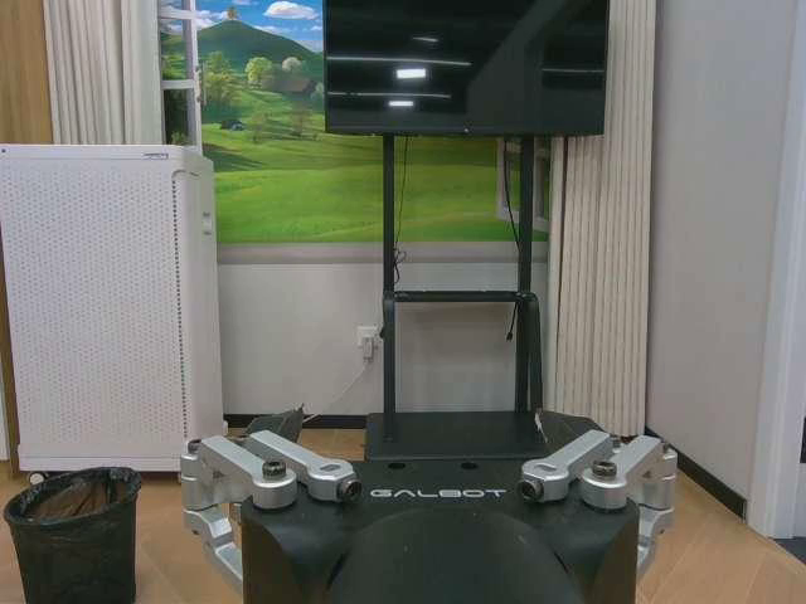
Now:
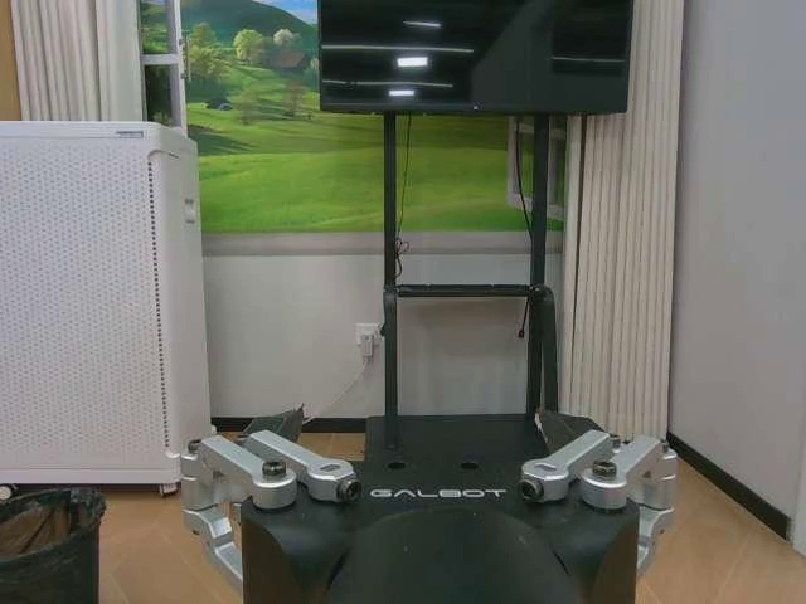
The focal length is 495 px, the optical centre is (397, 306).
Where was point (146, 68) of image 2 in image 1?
[165, 92]
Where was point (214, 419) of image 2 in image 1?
[226, 415]
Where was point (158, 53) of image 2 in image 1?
[176, 78]
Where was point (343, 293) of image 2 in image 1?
[345, 299]
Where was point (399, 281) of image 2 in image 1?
[397, 287]
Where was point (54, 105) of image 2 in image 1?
[82, 124]
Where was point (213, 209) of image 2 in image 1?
[226, 221]
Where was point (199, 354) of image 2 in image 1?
[214, 354]
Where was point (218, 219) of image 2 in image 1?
[230, 230]
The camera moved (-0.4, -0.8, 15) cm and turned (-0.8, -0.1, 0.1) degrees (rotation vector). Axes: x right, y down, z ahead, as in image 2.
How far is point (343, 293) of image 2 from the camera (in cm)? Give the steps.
Same point in image 1: (345, 299)
Lens distortion: small
Corrected for the turn = (345, 299) rotated by (0.8, 0.1, -0.1) degrees = (346, 292)
Shift in x = 346 - 343 = 3 px, too small to triangulate
Depth by eye ≈ 186.2 cm
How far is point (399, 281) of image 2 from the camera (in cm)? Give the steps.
Same point in image 1: (397, 287)
Lens distortion: small
Corrected for the turn = (397, 287) rotated by (0.8, 0.1, -0.1) degrees = (398, 280)
Shift in x = 398 - 399 = -1 px, too small to triangulate
Depth by eye ≈ 185.2 cm
